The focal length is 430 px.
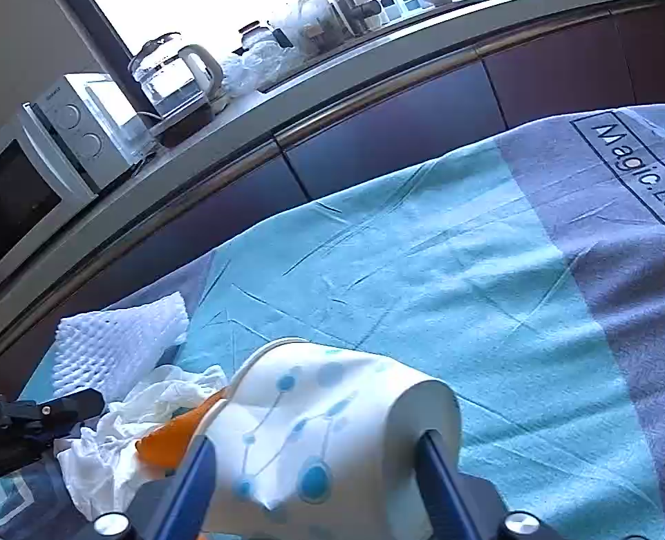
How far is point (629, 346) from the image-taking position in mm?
133

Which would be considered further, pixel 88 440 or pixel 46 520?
pixel 46 520

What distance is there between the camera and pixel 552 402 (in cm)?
13.4

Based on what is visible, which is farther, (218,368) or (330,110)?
(330,110)

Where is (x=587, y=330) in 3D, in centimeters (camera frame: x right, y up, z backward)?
(10.4, -2.1, -14.9)

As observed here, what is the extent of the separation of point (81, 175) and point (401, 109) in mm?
593

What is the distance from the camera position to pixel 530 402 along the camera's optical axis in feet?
0.46

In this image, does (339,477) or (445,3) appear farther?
(445,3)

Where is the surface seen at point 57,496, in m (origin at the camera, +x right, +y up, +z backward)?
(-0.189, -0.148, -0.214)

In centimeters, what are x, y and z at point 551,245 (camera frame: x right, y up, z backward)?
(11.2, 1.6, -19.7)

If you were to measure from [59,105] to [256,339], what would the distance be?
70.1 cm

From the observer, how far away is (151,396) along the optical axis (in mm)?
224

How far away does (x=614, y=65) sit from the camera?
598 millimetres

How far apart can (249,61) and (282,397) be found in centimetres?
97.4

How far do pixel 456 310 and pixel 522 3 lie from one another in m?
0.62

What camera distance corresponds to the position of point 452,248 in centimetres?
23.4

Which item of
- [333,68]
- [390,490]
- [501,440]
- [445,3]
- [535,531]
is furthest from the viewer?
[445,3]

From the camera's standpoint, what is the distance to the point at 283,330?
9.77 inches

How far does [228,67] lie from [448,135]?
57.5 centimetres

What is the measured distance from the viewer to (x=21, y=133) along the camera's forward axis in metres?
0.60

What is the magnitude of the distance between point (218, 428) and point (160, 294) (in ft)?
0.93

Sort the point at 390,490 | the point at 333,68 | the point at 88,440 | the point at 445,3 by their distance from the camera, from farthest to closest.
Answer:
1. the point at 445,3
2. the point at 333,68
3. the point at 88,440
4. the point at 390,490

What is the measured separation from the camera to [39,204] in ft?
2.25
